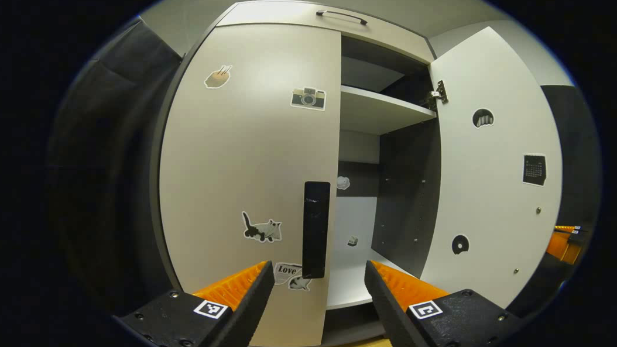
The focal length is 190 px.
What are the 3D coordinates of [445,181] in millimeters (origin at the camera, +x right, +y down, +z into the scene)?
(276, 15, 305)

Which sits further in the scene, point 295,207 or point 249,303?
point 295,207

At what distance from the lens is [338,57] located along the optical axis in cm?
26.3

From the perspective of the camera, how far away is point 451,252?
254mm

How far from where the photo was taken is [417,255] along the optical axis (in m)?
0.358

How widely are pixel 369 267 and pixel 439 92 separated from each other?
41.9 centimetres

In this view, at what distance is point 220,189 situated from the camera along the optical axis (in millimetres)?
222

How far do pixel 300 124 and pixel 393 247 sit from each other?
0.463m

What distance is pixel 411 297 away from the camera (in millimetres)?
72

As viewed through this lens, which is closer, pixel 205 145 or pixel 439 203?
pixel 205 145

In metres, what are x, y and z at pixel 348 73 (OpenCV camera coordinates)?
(0.110, -0.333, 0.464)

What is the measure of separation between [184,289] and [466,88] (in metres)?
0.648

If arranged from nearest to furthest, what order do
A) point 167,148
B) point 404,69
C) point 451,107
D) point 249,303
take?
point 249,303, point 167,148, point 451,107, point 404,69

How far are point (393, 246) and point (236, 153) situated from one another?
1.611ft

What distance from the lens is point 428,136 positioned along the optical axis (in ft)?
1.202

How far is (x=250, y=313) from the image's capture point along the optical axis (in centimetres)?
7.4

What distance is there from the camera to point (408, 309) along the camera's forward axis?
0.058 m
